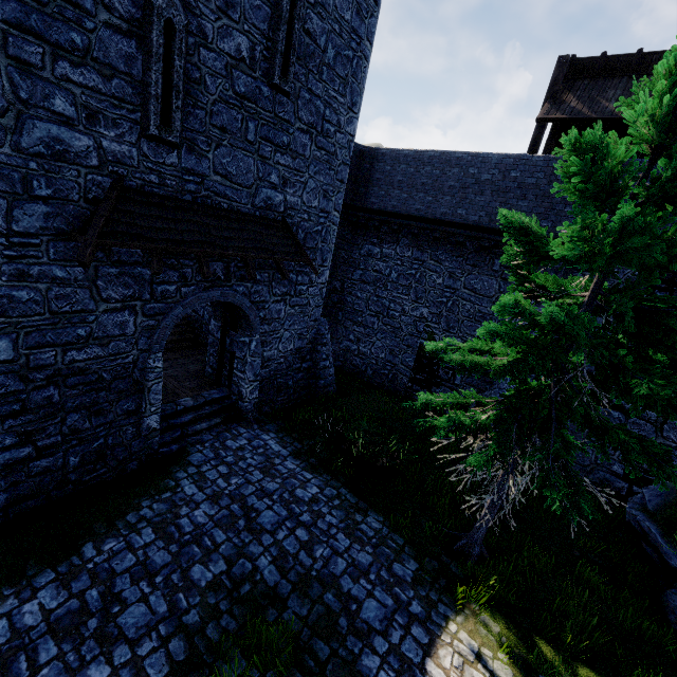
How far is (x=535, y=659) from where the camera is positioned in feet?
19.3

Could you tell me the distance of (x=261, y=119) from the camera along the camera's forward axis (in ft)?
27.5

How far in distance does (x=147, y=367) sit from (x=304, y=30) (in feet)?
30.2

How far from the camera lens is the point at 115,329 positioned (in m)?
7.31

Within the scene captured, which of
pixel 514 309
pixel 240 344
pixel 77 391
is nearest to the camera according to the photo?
pixel 514 309

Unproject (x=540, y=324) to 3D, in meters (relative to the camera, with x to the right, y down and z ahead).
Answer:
(3.07, -0.22, 5.16)

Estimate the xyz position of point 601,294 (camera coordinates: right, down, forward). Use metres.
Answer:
(4.42, -0.74, 5.69)

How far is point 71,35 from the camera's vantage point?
5.32m

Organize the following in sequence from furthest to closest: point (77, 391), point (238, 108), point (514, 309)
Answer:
1. point (238, 108)
2. point (77, 391)
3. point (514, 309)

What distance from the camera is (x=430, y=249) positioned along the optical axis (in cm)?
1454

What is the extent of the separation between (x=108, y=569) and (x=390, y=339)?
42.8ft

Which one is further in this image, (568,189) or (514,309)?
(568,189)

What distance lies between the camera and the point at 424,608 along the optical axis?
6309mm

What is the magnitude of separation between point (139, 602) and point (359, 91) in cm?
1377

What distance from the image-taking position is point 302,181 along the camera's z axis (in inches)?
397

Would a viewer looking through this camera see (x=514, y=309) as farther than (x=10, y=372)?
No

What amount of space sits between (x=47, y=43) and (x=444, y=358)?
311 inches

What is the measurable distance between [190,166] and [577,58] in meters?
14.5

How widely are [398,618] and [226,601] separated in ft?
10.0

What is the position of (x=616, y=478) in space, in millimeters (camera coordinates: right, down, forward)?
(9792, 4943, 11938)

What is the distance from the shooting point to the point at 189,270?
8.21 metres

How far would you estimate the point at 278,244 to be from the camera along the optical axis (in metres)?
9.65

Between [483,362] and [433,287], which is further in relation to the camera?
[433,287]
